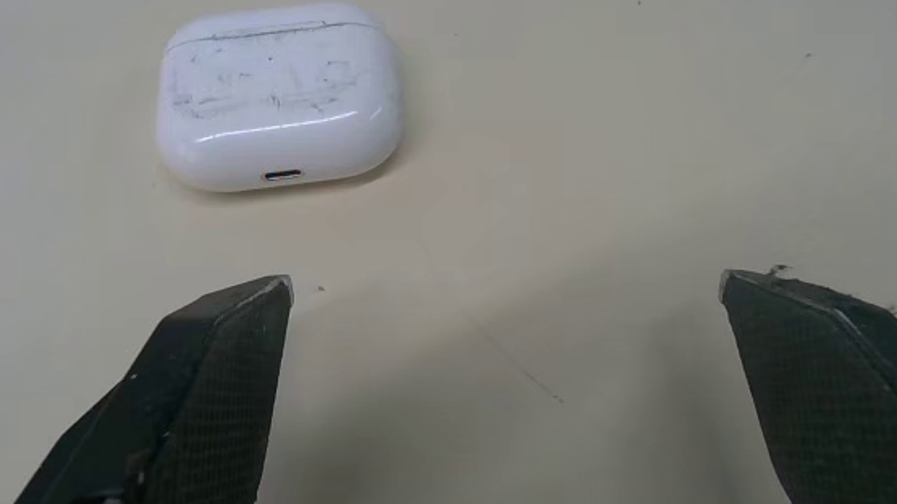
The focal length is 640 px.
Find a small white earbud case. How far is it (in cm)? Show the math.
Pixel: (275, 96)
Edges: (159, 110), (400, 84)
Apparent span = sqrt((400 - 159)^2 + (110 - 84)^2) = 242 px
Physical span ≈ 4.8 cm
Distance from the camera = focal length * physical span / apparent span = 640 * 4.8 / 242 = 12.7 cm
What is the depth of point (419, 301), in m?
0.12
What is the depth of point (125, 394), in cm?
6.3
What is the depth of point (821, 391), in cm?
7.4
